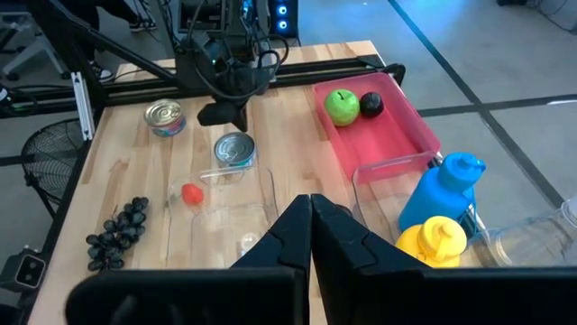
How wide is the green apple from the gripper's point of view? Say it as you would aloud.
seven centimetres
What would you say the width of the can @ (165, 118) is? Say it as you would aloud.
seven centimetres
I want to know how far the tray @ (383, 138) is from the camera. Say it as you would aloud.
sixty-six centimetres
